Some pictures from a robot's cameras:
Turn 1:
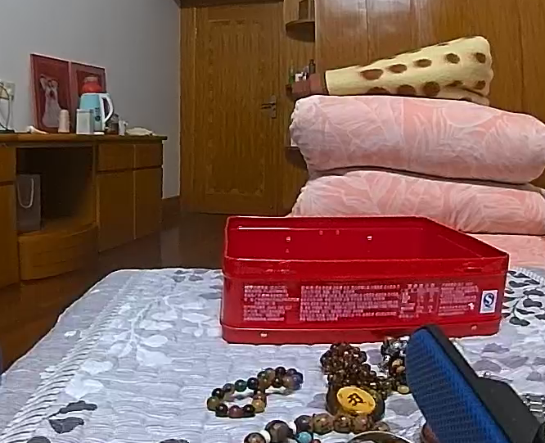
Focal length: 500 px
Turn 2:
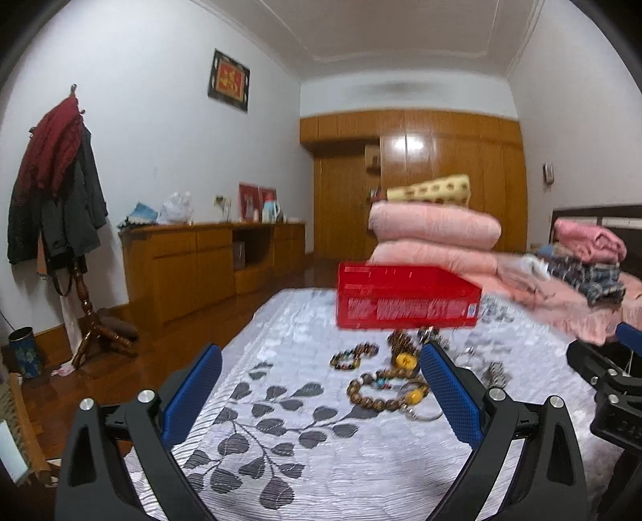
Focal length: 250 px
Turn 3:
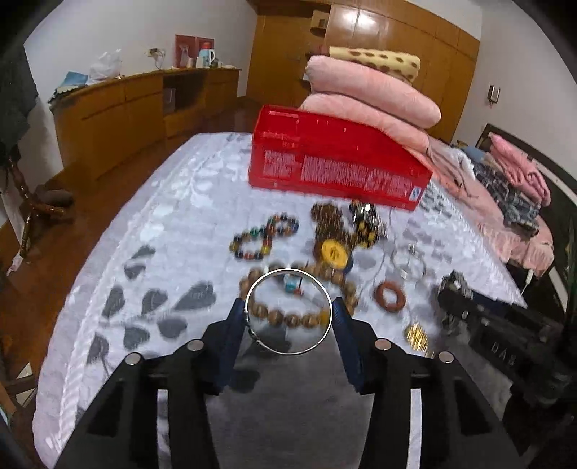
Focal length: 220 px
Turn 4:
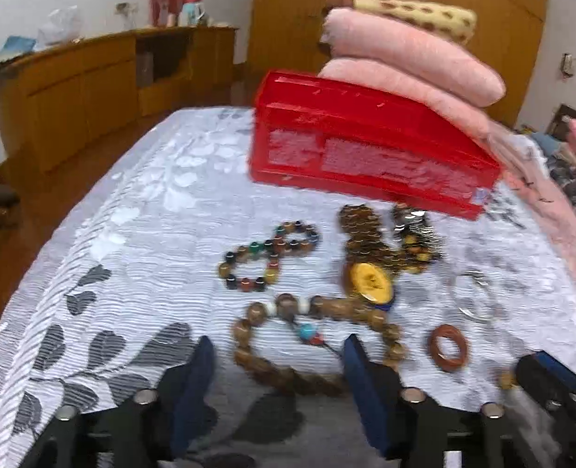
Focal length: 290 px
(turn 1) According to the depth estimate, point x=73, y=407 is 26 centimetres from the camera.
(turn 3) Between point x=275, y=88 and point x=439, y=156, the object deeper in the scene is point x=275, y=88.
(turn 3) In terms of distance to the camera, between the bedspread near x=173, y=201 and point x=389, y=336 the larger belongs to the bedspread near x=173, y=201.
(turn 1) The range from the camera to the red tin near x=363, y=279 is 39 centimetres.
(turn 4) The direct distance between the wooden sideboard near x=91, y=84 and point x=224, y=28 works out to 148 centimetres.
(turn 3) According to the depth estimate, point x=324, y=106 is 84 centimetres from the camera.
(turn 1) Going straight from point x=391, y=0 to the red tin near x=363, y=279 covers 343 centimetres.
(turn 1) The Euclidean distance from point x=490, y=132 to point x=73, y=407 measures 107 centimetres.
